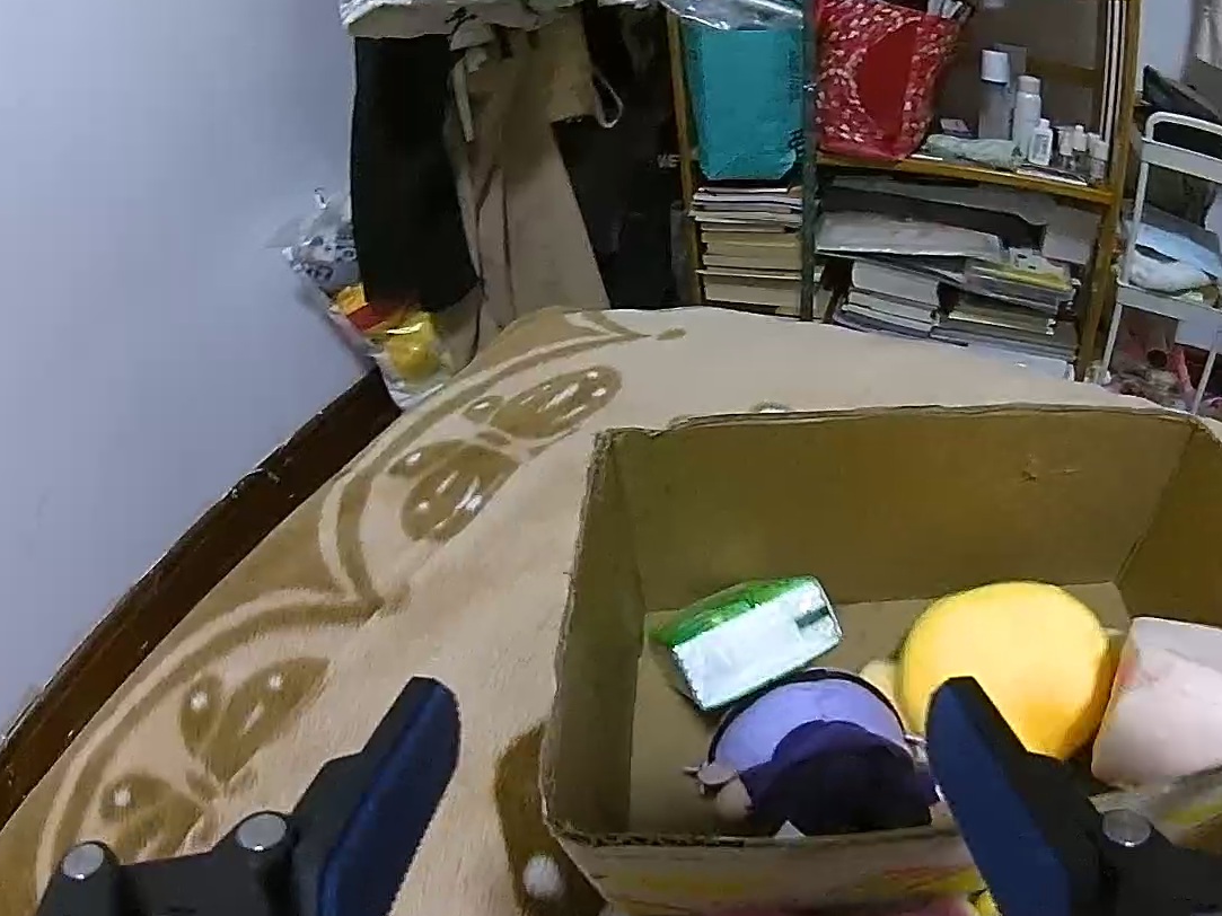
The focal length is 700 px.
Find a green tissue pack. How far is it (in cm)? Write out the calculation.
Pixel: (755, 640)
Endpoints: (674, 674), (828, 596)
Apparent span = sqrt((828 - 674)**2 + (674 - 596)**2) = 173 px
Real span ~ 5.8 cm
Depth = focal length * real span / apparent span = 700 * 5.8 / 173 = 23.5 cm
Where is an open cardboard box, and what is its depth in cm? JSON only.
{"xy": [885, 487], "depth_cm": 26.3}
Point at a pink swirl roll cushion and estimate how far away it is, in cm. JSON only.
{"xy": [1178, 702], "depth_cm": 17.3}
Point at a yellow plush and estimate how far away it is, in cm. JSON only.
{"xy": [1009, 668], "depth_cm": 23.6}
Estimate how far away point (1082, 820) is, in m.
0.070
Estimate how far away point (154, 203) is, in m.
0.752
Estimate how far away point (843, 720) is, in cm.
19.9
